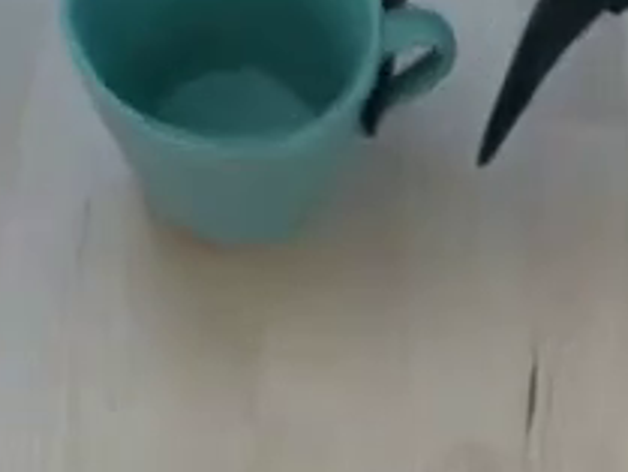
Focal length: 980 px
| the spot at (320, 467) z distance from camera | 13.2 inches |
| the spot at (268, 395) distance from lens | 13.7 inches |
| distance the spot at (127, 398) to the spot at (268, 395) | 1.8 inches |
